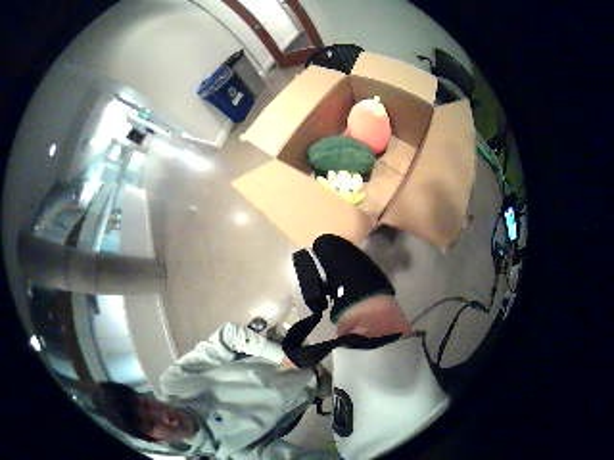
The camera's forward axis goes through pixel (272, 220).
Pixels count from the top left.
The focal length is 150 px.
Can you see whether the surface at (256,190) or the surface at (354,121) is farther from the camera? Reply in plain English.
The surface at (354,121) is farther.
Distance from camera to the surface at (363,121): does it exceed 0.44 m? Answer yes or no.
no
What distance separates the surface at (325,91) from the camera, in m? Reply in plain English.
0.231 m, roughly.
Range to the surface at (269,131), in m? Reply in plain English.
It's about 0.273 m away.
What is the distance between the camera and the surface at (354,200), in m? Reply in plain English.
Roughly 0.268 m.
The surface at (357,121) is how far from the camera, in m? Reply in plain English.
It's roughly 0.246 m from the lens.
